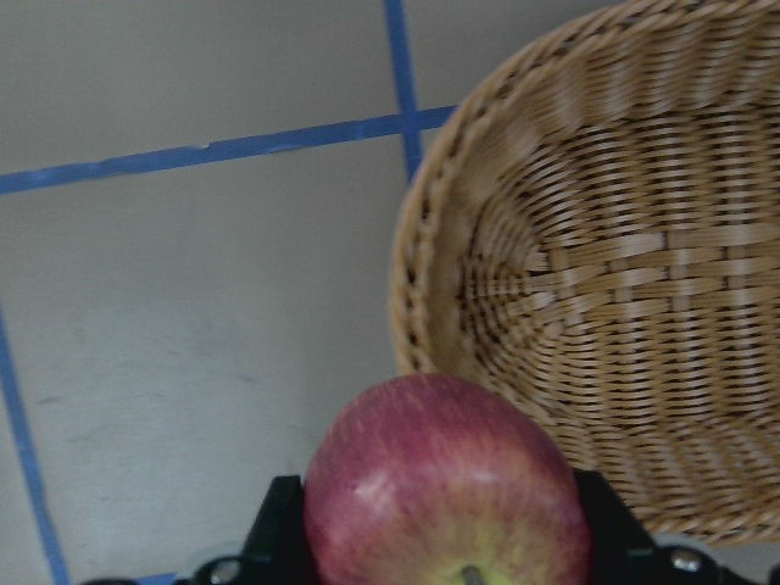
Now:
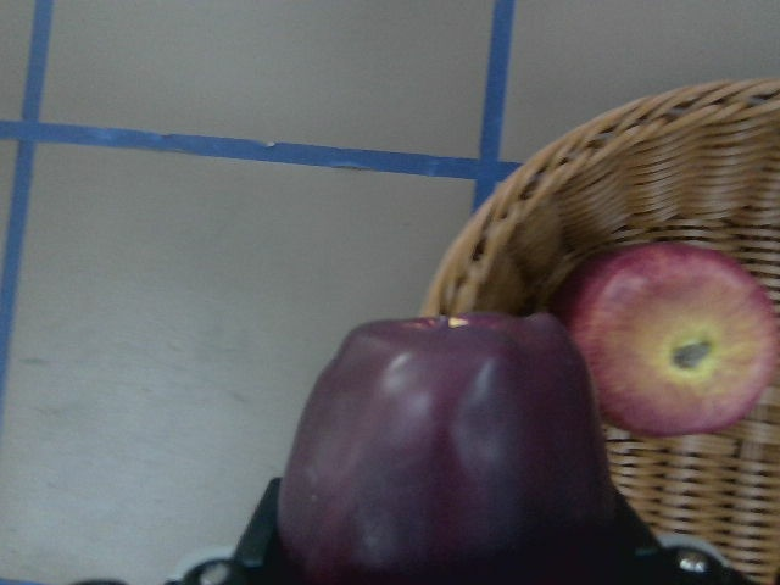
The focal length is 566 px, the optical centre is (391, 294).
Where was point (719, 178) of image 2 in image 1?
[610, 88]
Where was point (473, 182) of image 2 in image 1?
[400, 136]
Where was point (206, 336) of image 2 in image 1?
[201, 335]
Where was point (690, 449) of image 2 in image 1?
[630, 316]
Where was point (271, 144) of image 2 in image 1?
[205, 146]
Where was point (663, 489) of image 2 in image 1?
[616, 354]
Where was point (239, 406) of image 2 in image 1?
[249, 386]
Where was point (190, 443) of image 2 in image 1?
[216, 428]
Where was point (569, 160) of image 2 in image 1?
[484, 111]
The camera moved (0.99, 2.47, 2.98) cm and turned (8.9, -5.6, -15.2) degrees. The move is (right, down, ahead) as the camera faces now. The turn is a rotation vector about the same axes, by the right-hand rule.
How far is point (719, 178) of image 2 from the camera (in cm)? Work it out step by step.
Same point in image 1: (610, 88)
Lens distortion: small
Corrected for the turn = (610, 88) rotated by (-8.9, 5.6, 15.2) degrees = (703, 246)
Shift in y = 246 - 178 = 68 px
Pixels from centre = 246 - 294 = -48 px
Depth = (focal length · move down - pixels from centre · move ahead) / shift = (566 · 2.47 - (-48) · 2.98) / 68 = (1398.02 - (-143.04)) / 68 = 1541.06 / 68 = 22.7 cm
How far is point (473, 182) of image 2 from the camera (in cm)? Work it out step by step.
Same point in image 1: (400, 136)
Lens distortion: small
Corrected for the turn = (400, 136) rotated by (-8.9, 5.6, 15.2) degrees = (483, 240)
Shift in y = 240 - 182 = 58 px
Pixels from centre = 240 - 294 = -54 px
Depth = (focal length · move down - pixels from centre · move ahead) / shift = (566 · 2.47 - (-54) · 2.98) / 58 = (1398.02 - (-160.92)) / 58 = 1558.94 / 58 = 26.9 cm
